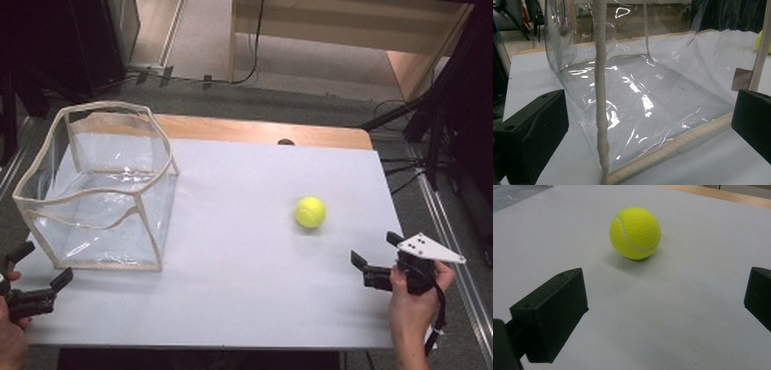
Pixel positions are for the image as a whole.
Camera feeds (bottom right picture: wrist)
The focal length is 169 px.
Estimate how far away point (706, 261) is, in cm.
23.3
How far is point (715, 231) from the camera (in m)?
0.280
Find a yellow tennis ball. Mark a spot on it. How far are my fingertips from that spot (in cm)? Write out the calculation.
Where the fingertips would meet: pixel (666, 287), depth: about 11.2 cm
Yellow tennis ball: pixel (635, 232), depth: about 19.2 cm
Ahead = object depth - fingertip depth = 19.2 - 11.2 = 8.0 cm
Right of the fingertips: about -2.9 cm
Down from the fingertips: about -5.8 cm
Distance = sqrt(ahead^2 + right^2 + down^2) = sqrt(8.0^2 + (-2.9)^2 + (-5.8)^2) = 10.3 cm
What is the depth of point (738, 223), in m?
0.294
